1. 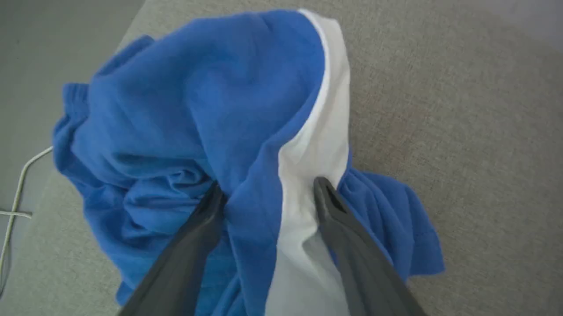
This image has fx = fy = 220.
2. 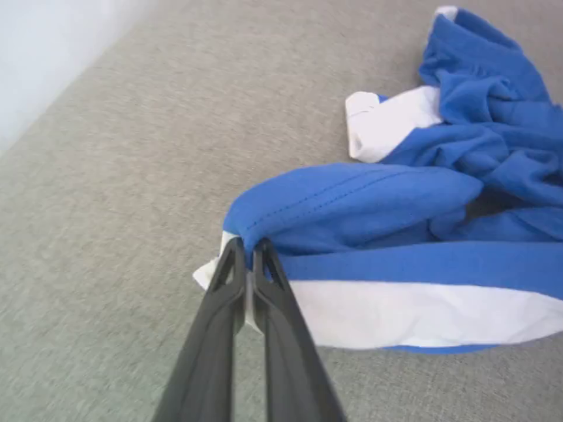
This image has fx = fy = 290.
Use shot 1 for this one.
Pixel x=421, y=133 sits 164 millimetres from the camera.
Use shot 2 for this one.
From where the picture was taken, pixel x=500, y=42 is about 192 millimetres away.
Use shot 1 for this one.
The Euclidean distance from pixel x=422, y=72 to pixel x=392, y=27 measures 49 millimetres.
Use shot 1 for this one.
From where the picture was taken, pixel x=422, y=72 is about 177 millimetres away.
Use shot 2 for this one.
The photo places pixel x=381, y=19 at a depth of 265 millimetres.
